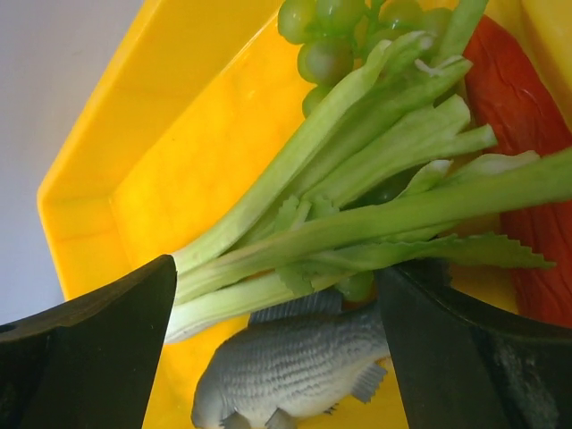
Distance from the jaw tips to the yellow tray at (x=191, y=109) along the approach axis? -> 5.5in
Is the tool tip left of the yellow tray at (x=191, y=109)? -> no
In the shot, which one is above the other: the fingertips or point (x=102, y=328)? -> the fingertips
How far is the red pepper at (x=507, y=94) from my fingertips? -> 4.1in
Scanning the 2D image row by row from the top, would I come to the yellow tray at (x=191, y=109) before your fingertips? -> yes
